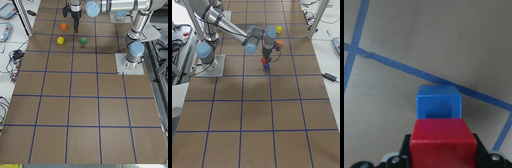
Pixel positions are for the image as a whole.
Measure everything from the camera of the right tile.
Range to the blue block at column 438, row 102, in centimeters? approx. 17.5 cm
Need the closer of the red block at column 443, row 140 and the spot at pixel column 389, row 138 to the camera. the red block at column 443, row 140
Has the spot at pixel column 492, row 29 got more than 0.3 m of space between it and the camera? no
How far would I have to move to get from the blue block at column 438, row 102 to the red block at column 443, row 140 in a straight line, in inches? approx. 2.1 in
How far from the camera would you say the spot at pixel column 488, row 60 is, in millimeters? approx. 212 mm
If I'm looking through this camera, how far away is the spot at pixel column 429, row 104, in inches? approx. 6.9 in
